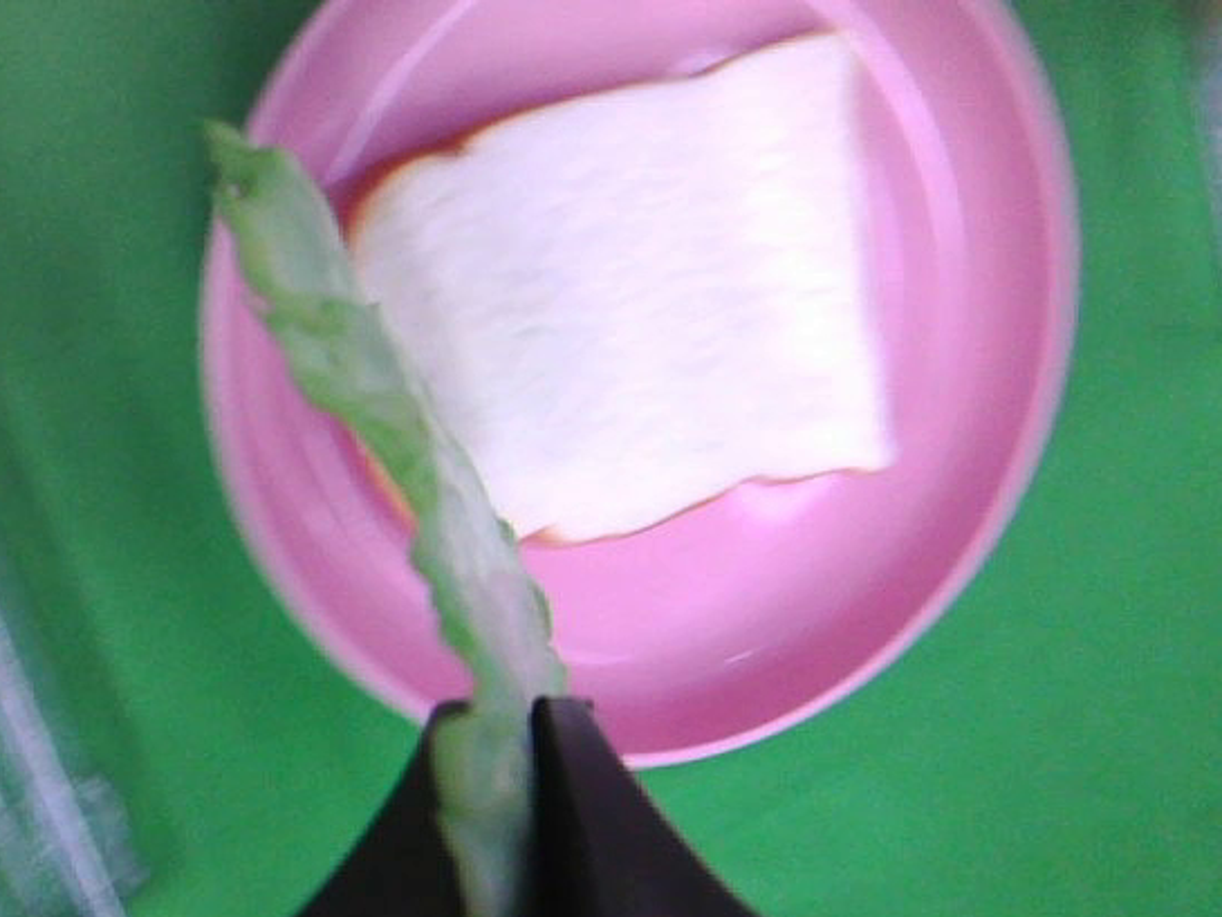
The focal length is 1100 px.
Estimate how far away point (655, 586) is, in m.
0.303
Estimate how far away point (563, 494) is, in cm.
27.0
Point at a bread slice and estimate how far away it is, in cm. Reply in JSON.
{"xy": [615, 281], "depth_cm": 26.9}
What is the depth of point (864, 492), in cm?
30.4
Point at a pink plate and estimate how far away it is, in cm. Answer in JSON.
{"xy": [711, 628], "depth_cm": 30.2}
